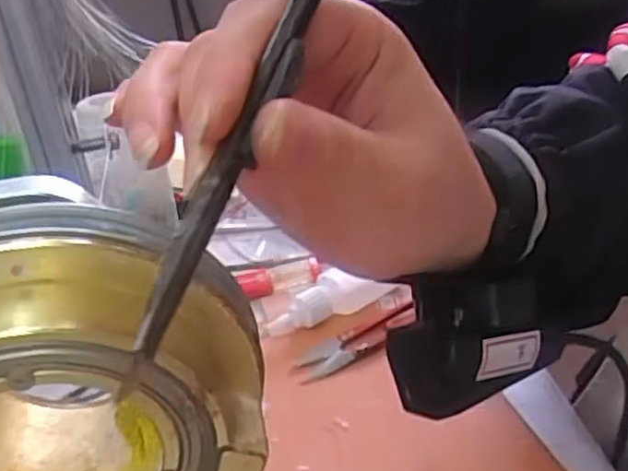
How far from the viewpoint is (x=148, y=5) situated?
194.6 centimetres

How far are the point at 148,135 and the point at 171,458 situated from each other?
0.100 metres

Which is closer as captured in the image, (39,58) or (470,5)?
(39,58)

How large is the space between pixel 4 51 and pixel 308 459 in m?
0.257

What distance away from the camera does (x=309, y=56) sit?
7.62 inches

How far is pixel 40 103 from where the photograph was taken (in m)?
0.368

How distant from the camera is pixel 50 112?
37.3 centimetres

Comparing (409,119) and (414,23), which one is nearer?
(409,119)

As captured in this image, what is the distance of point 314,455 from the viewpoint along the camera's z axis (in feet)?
1.256

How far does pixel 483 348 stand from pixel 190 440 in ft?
0.339

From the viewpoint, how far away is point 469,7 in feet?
3.966

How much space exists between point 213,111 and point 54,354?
80 millimetres

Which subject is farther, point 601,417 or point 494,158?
point 601,417

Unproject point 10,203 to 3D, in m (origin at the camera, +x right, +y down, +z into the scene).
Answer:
(-0.087, -0.009, 0.208)

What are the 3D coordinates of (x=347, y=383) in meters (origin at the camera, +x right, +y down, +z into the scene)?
(0.019, 0.085, 0.420)

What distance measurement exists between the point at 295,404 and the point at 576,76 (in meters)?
0.231

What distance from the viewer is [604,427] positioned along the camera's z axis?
1.400 feet

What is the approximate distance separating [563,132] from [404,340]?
0.114 metres

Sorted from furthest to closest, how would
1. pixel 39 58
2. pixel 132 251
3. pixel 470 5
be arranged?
pixel 470 5 → pixel 39 58 → pixel 132 251

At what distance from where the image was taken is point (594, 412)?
0.432 m

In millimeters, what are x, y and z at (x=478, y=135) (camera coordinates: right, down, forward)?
(64, -39, 275)

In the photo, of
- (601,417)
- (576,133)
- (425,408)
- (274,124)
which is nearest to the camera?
(274,124)

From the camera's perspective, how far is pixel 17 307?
20.1 centimetres
